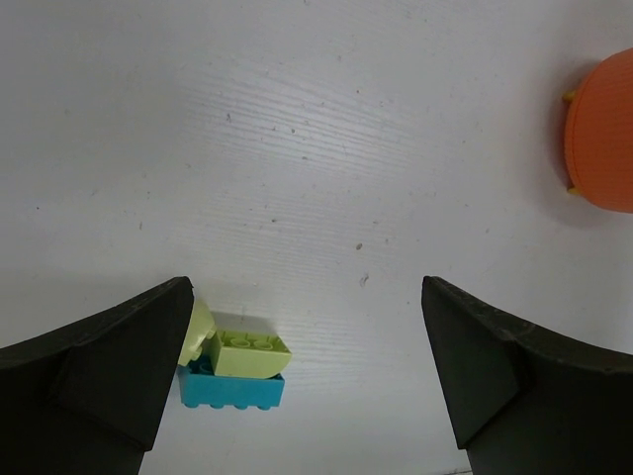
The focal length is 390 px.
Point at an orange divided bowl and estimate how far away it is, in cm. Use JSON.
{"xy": [598, 129], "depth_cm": 30.9}
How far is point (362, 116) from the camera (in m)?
0.282
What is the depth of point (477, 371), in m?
0.099
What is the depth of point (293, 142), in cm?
26.5
